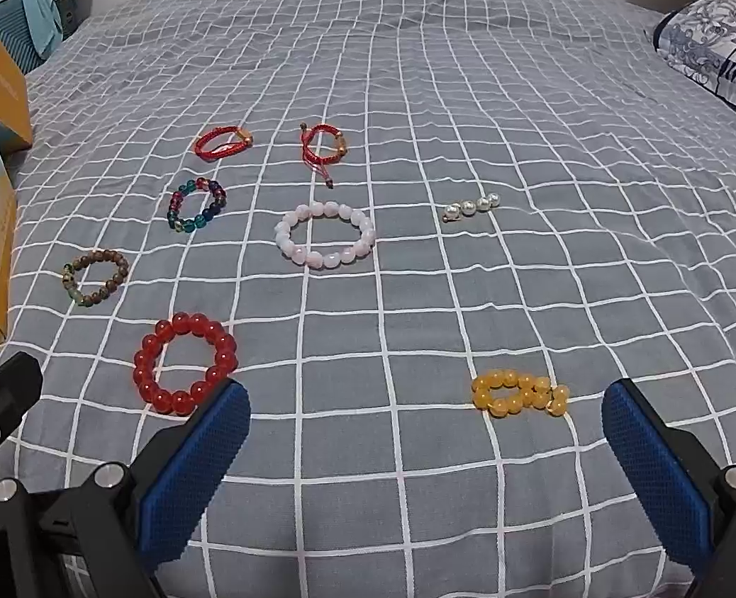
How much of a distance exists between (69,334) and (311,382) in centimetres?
19.4

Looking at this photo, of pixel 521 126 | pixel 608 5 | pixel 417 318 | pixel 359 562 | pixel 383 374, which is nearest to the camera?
pixel 359 562

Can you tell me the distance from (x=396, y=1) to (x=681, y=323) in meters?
0.93

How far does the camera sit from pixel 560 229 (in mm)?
330

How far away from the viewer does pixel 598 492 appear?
0.621ft

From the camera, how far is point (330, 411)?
0.740 feet

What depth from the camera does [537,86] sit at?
56.6 cm

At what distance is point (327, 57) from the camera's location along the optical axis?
26.01 inches

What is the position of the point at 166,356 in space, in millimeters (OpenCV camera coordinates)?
(-132, 39, 263)

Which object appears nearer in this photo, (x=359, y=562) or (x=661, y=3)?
(x=359, y=562)

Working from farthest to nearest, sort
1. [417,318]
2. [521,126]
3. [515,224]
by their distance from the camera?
[521,126]
[515,224]
[417,318]

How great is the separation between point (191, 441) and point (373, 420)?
142 mm

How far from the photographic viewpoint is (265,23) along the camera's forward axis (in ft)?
2.67

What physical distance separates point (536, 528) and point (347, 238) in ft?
0.78

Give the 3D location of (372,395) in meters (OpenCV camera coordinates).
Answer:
(0.002, 0.052, 0.232)

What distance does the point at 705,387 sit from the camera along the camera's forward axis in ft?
0.70

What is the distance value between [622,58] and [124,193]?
0.94 meters

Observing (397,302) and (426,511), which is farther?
(397,302)

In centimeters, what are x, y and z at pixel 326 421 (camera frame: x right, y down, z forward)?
(-2.3, 6.3, 22.1)

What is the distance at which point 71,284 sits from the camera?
0.979 ft

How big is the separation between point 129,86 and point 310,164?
0.52 m

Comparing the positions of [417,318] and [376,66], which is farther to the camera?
[376,66]

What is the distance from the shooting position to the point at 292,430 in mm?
219
